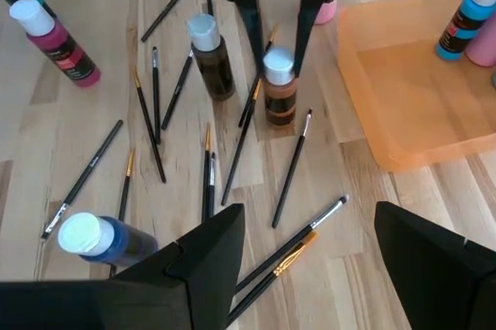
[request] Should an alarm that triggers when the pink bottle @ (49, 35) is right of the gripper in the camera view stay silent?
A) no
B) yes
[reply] B
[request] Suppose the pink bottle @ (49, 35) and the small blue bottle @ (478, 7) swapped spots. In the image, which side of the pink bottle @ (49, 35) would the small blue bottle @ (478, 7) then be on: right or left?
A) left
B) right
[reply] A
